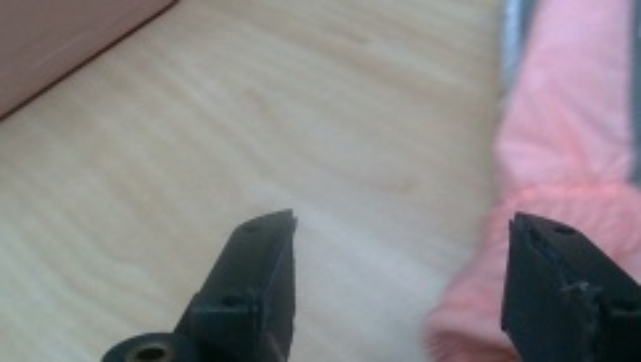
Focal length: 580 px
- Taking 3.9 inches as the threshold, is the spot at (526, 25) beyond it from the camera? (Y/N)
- Y
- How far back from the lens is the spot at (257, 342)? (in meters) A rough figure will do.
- 0.07 meters, roughly.
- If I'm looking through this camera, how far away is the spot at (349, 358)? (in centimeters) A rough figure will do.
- Approximately 18 centimeters.
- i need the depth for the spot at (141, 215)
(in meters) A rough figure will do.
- Roughly 0.24 meters from the viewpoint.
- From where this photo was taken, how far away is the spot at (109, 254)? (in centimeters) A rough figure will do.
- 23 centimeters.
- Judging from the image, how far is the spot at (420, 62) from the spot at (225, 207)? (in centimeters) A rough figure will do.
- I'd say 11 centimeters.
